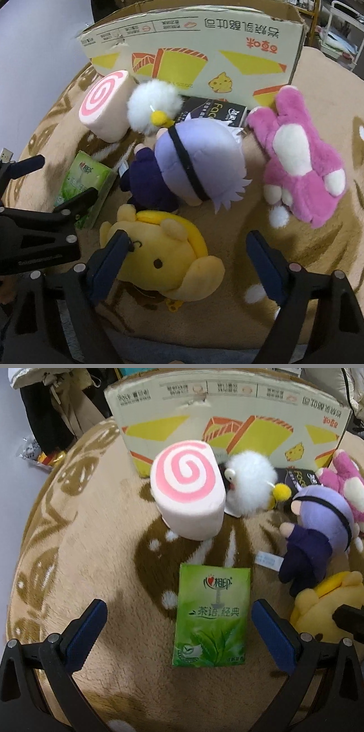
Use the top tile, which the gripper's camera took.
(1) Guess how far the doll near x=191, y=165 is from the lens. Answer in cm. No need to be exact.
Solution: 11 cm
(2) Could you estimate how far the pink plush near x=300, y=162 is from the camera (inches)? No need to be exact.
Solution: 4 in
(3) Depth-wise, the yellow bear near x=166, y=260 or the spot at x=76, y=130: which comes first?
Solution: The yellow bear near x=166, y=260
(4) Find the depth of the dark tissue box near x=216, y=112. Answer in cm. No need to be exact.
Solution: 16 cm
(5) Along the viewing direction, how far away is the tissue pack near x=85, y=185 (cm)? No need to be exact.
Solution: 16 cm
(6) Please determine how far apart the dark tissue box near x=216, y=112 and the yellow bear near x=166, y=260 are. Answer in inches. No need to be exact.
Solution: 5 in
